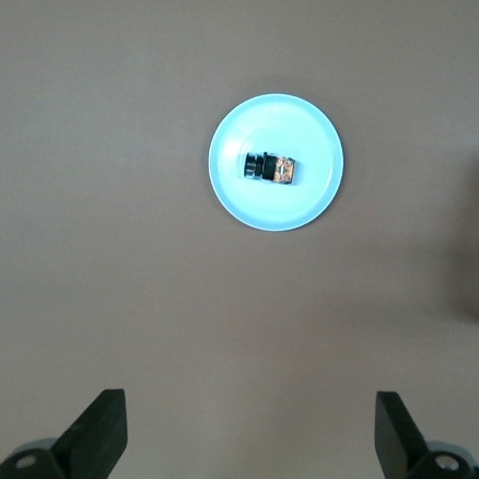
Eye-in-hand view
In the real world, how wide is the blue plate at pixel column 278, row 124? Say it as you would aloud.

seven inches

Guess how far the blue plate at pixel column 278, row 124 is from the lens. Say it as you would aloud.

twenty-three inches

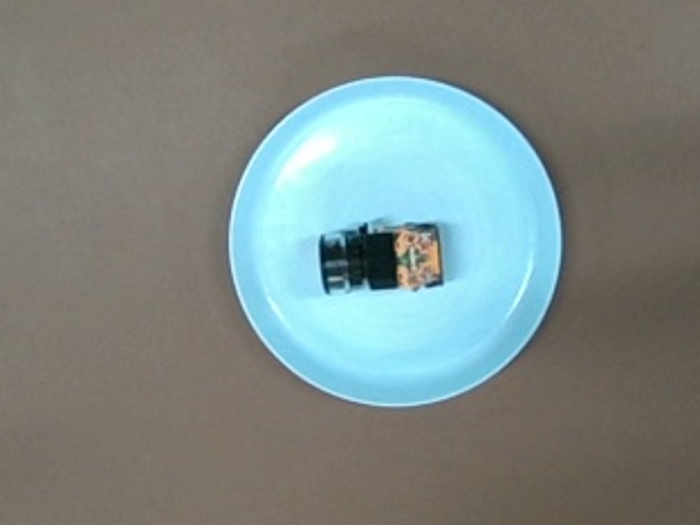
Guess how far the blue plate at pixel column 380, row 151 is from the lens. Say it as you would aloud.

nineteen inches

